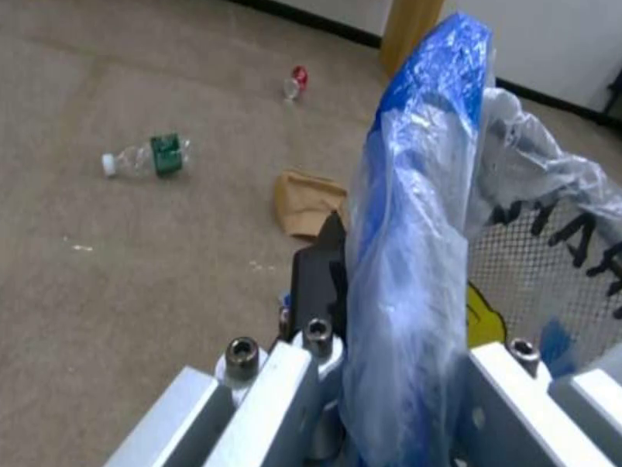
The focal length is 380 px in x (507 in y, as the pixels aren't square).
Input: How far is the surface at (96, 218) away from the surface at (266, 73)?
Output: Approximately 0.796 m.
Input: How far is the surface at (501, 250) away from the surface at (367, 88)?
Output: Approximately 1.427 m.
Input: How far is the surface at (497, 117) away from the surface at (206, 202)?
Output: Approximately 0.708 m.
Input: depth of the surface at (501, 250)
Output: Approximately 0.190 m.
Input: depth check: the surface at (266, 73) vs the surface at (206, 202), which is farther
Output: The surface at (266, 73).
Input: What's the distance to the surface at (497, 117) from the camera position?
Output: Approximately 0.165 m.
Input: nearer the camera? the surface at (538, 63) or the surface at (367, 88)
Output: The surface at (367, 88).
